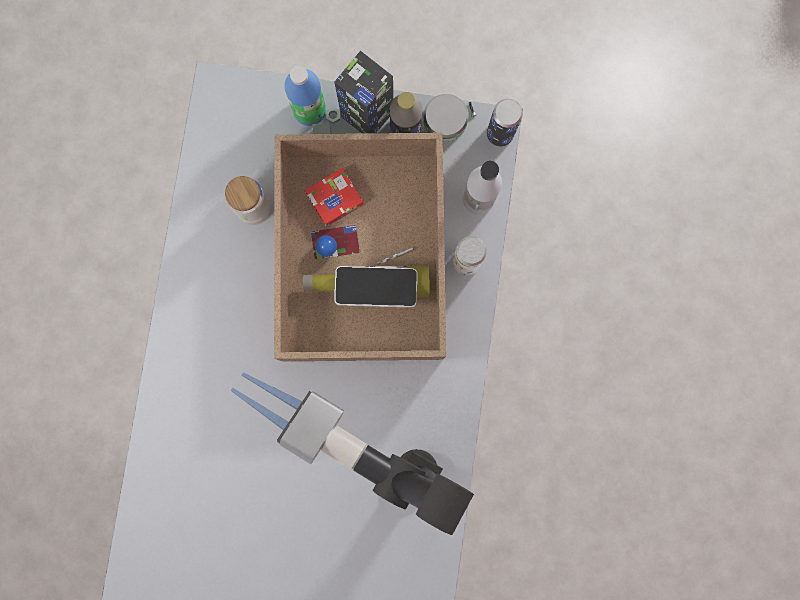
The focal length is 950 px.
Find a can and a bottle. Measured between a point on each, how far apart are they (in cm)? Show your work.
Can: pixel (446, 116), depth: about 178.3 cm
Bottle: pixel (482, 188), depth: about 163.3 cm
Difference across the image: about 16.3 cm
Depth difference = 178.3 - 163.3 = 15.0 cm
Total distance = sqrt(difference across the image^2 + depth difference^2) = sqrt(16.3^2 + 15.0^2) = 22.2 cm
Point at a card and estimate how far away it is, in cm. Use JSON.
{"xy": [342, 240], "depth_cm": 178.9}
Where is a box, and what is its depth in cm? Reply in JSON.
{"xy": [364, 94], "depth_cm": 161.4}
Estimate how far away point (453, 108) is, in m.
1.785
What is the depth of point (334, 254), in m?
1.787
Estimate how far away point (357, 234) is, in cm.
179.1
